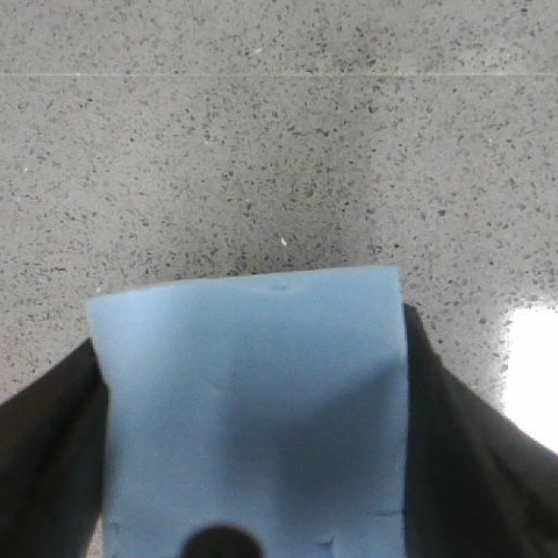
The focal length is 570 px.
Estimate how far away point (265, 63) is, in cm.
27.4
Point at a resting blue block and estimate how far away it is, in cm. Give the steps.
Position in the image: (259, 388)
Edge pixels: (108, 432), (407, 410)
Size in the image = sqrt((407 - 108)^2 + (432 - 410)^2) = 300 px
Actual size: about 5.3 cm
Depth = focal length * actual size / size in the image = 570 * 5.3 / 300 = 10.1 cm
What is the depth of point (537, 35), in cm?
24.4
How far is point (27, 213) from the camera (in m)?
0.290
